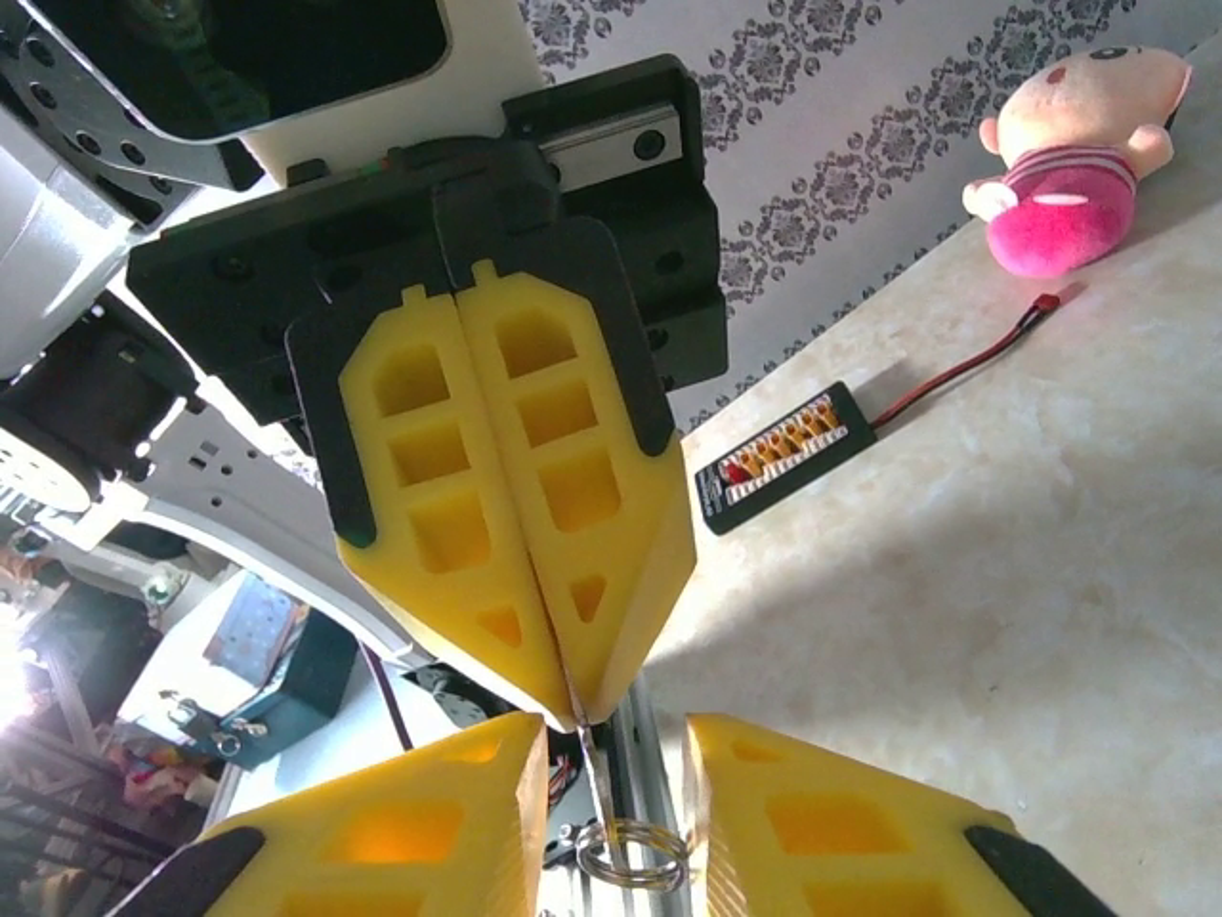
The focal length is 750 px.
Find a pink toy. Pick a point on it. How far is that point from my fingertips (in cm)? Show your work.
Where the fingertips would meet: pixel (616, 750), depth ≈ 9.3 cm
Pink toy: pixel (1079, 134), depth ≈ 50.6 cm
Forward = object depth − fingertip depth = 50.6 − 9.3 = 41.3 cm
Right of the fingertips ≈ 31.9 cm
Down from the fingertips ≈ -26.2 cm
Distance = √(forward² + right² + down²) = √(41.3² + 31.9² + (-26.2)²) = 58.4 cm
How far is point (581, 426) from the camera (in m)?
0.11
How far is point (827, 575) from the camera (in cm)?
49.4
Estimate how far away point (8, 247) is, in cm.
26.1
